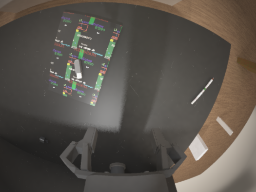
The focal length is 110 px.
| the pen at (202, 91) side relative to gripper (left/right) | right |
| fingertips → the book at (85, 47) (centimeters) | 21.9 |
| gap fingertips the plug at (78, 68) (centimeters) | 19.7 |
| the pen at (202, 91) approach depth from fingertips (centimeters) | 17.8 |
